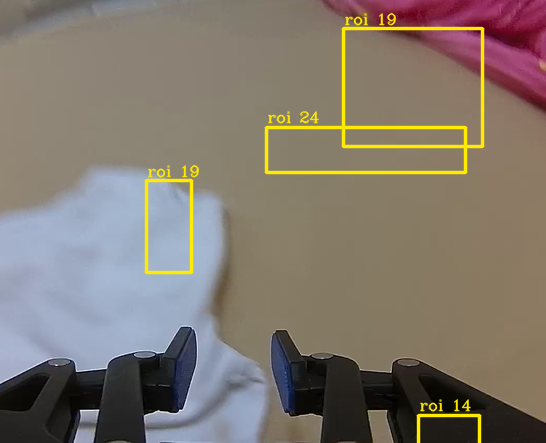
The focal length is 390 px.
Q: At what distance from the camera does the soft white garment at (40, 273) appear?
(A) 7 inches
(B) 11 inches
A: (B)
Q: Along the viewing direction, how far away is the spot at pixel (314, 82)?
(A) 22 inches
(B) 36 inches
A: (A)
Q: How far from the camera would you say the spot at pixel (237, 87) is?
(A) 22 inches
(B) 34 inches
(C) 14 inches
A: (A)
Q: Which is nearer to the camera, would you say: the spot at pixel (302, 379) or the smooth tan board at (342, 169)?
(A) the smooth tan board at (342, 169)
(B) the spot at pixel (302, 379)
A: (B)
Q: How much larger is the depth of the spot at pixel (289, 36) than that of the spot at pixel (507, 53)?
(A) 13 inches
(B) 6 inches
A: (B)
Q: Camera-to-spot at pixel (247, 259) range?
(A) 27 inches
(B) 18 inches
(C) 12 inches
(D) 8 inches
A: (C)
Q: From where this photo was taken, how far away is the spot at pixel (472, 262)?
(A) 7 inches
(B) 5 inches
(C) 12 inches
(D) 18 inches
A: (C)
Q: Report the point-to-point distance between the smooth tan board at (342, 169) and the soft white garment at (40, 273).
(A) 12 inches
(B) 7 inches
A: (A)
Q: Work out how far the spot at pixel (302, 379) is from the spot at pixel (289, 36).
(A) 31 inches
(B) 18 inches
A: (A)
